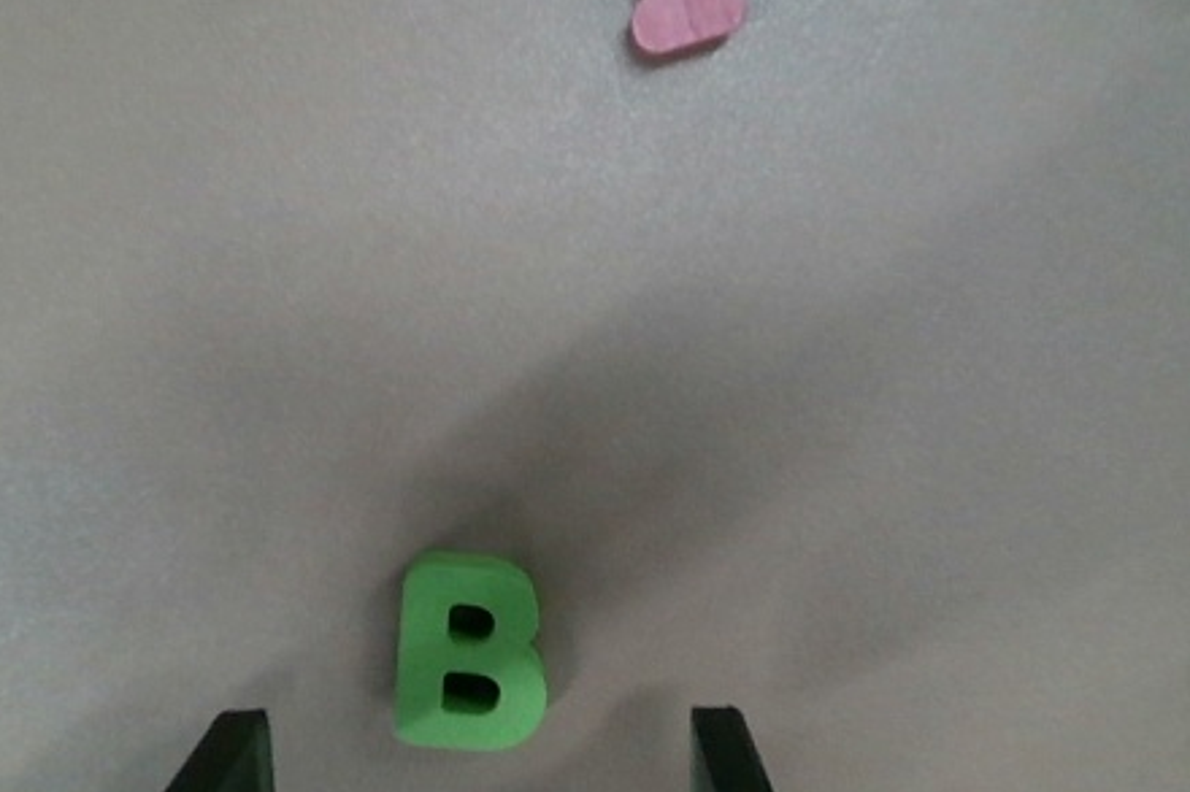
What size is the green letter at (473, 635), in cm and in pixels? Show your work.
Physical span ≈ 3.2 cm
Edge pixels: (468, 746), (477, 557)
Span in the image = √((477 − 468)² + (746 − 557)²) = 189 px
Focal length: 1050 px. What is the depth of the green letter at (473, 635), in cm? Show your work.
Depth = focal length × physical span ÷ span in the image = 1050 × 3.2 ÷ 189 = 17.8 cm
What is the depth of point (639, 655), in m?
0.176
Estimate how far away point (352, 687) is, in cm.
17.8
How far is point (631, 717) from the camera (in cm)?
17.8
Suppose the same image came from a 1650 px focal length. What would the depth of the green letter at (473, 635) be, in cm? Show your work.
Depth = focal length × physical span ÷ span in the image = 1650 × 3.2 ÷ 189 = 27.9 cm
